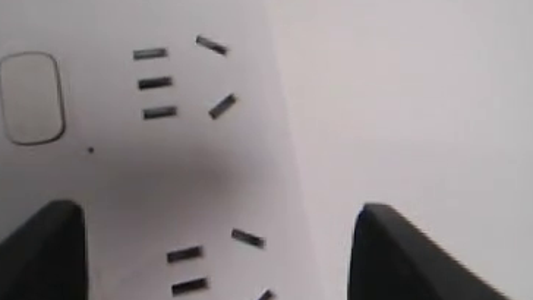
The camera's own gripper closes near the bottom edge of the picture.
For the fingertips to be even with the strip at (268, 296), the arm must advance 2.9 centimetres.
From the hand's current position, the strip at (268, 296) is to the right.
